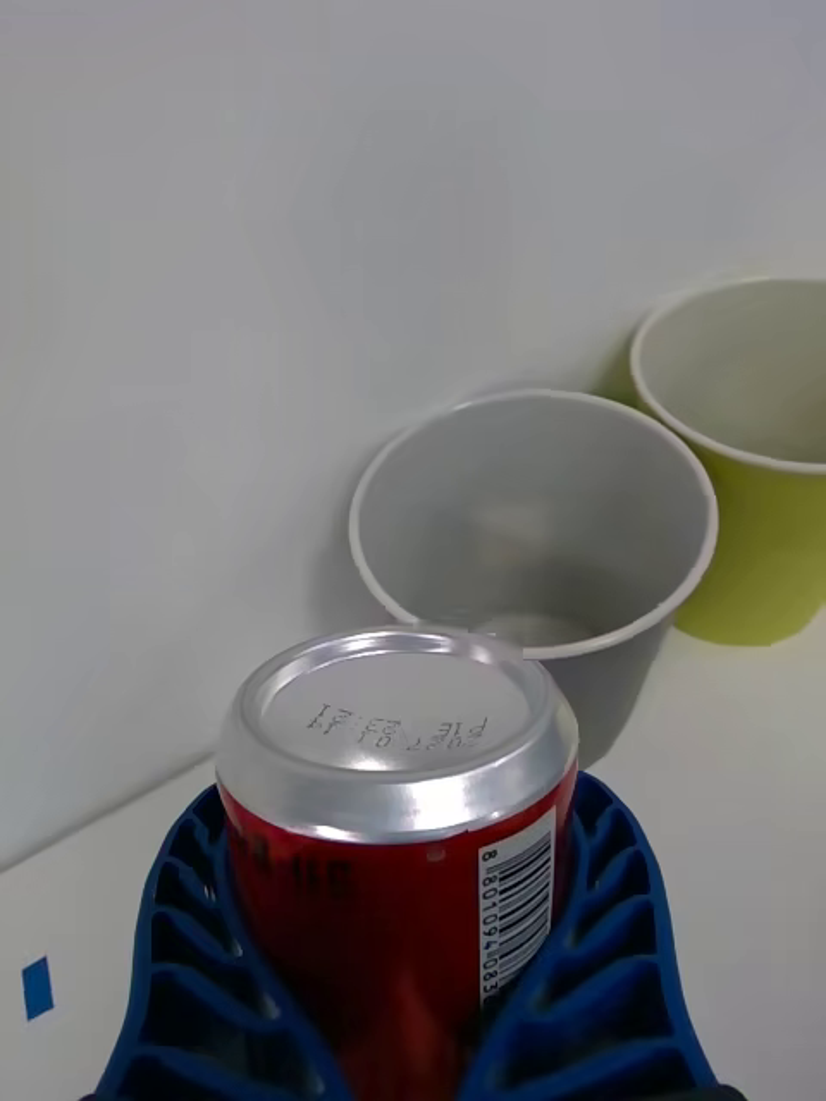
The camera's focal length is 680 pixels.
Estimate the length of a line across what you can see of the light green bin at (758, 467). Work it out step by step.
True size ≈ 28.4 cm
Edges: (727, 284), (727, 645)
Apparent size = 645 - 284 = 361 px
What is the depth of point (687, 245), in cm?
47.4
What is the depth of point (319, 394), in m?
0.402
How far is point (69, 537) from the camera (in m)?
0.373
